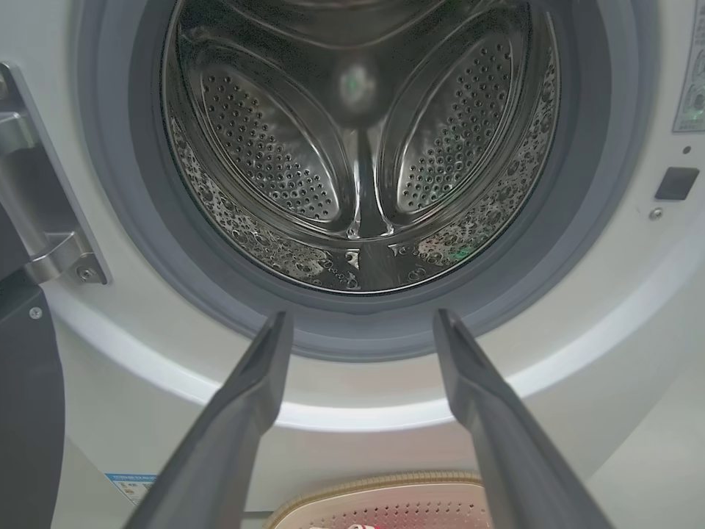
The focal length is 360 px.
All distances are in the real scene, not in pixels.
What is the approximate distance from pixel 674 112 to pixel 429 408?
240 millimetres

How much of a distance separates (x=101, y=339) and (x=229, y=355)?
0.087 metres

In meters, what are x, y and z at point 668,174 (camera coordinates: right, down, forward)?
(0.180, -0.051, 0.197)

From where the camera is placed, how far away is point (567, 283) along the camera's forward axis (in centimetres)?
22.9

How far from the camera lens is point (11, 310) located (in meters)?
0.185

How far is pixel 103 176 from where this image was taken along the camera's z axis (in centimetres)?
20.0

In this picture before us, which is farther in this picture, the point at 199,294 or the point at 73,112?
the point at 199,294

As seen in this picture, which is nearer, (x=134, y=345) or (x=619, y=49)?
(x=619, y=49)

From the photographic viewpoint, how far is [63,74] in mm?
167

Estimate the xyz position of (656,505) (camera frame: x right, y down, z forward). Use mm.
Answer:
(455, 362, 520)

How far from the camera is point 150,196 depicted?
0.701 feet

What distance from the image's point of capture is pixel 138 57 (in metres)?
0.175

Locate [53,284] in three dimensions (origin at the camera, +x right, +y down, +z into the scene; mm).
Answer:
(-194, 13, 232)

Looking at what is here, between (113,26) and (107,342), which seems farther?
(107,342)

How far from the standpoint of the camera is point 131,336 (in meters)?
0.263

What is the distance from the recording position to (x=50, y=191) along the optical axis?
198 millimetres

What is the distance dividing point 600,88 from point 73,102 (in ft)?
0.871

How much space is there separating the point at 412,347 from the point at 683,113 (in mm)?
203

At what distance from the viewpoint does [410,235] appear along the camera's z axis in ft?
1.745

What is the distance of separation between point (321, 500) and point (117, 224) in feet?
0.913

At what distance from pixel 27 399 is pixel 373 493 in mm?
271
